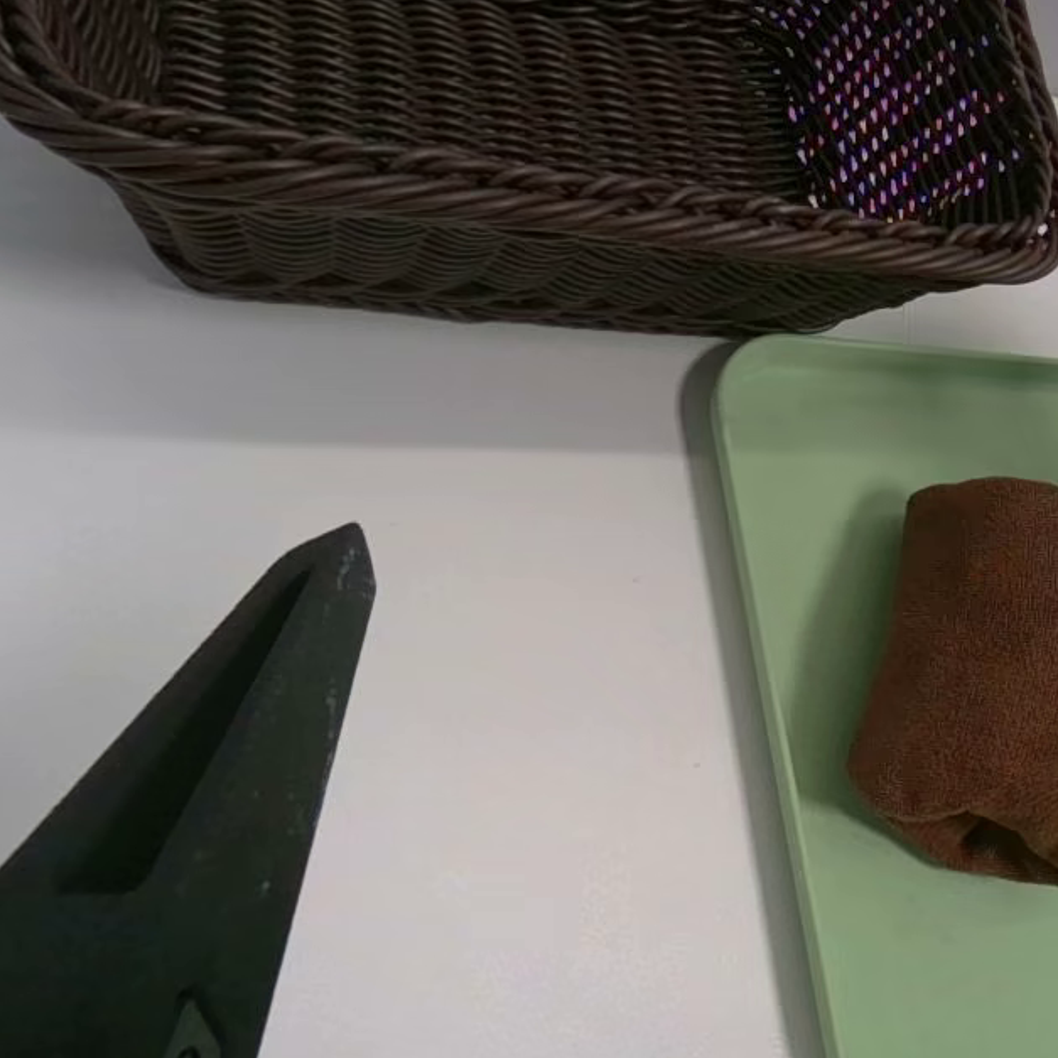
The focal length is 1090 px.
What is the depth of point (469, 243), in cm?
29.2
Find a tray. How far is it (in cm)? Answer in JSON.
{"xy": [1035, 1006], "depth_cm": 33.5}
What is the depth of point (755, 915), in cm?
31.6
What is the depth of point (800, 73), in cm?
43.1
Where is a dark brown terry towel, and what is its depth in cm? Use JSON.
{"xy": [991, 728], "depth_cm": 30.1}
